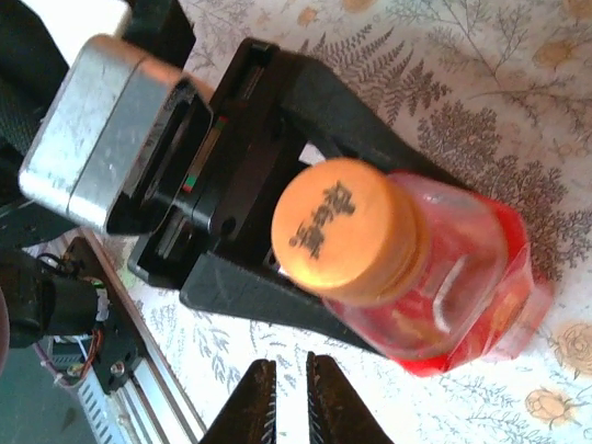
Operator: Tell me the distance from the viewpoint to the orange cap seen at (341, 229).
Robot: 0.085 m.
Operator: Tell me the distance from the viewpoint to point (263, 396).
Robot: 0.074 m.
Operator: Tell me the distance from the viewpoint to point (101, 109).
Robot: 0.090 m.
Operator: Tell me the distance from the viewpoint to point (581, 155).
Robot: 0.264 m.
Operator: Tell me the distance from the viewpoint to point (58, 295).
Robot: 0.423 m.
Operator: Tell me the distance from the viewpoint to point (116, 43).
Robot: 0.092 m.
